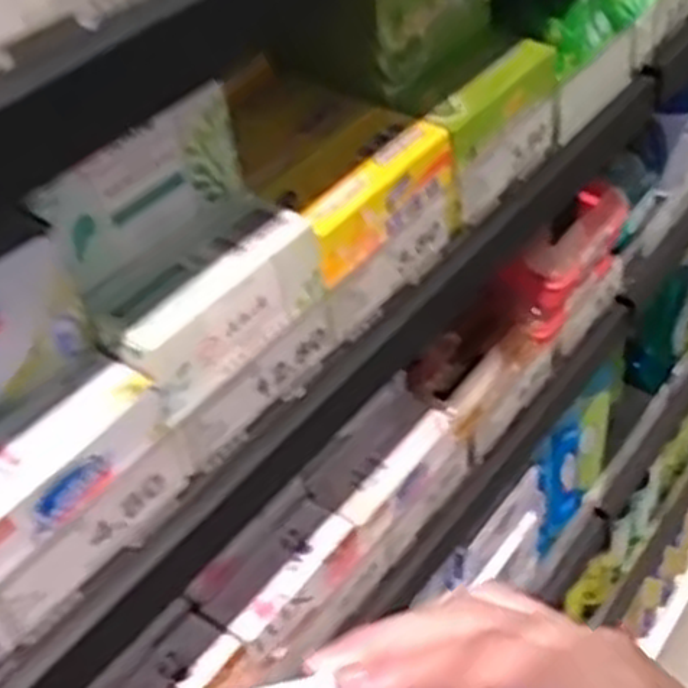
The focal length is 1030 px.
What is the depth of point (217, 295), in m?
0.412
